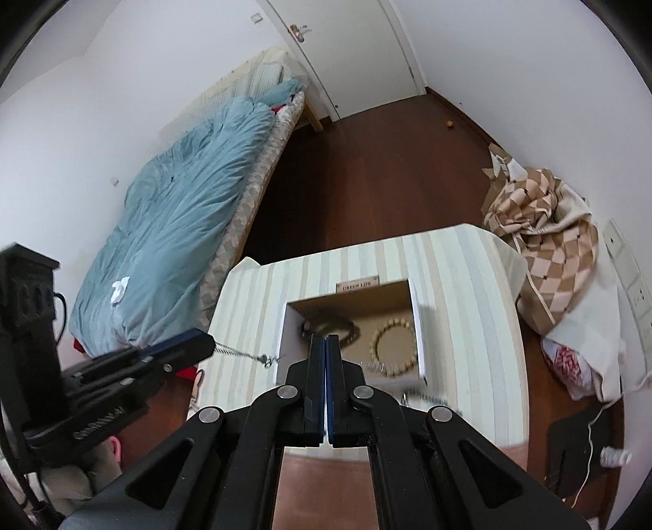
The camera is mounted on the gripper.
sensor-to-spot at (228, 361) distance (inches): 17.1
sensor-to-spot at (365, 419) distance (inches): 2.7
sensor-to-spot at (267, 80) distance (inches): 60.9
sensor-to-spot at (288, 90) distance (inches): 56.0
